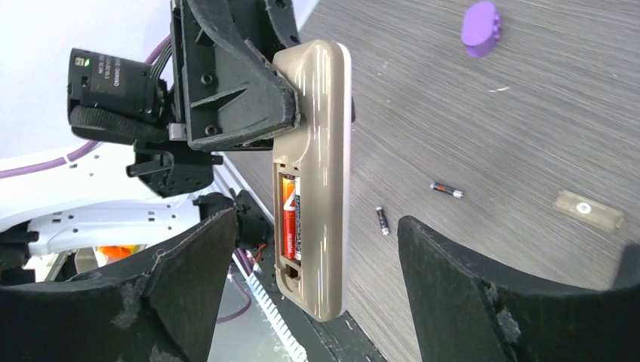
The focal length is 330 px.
Is the orange-red battery positioned to the left or right of the gripper in this frame?
[a] right
[b] left
Answer: [b] left
Which way is the remote control from the fingertips, left or right, and how far in metres?
Answer: 0.003 m to the right.
Is the purple cap sitting left or right of the fingertips?
[a] right
[b] left
Answer: [a] right
Camera-to-purple cap range?
[a] 0.427 m
[b] 0.274 m
Answer: [a] 0.427 m
Would the hand remain short of the remote control following a 0.03 m forward move along its axis?
[a] No
[b] Yes
Answer: [a] No
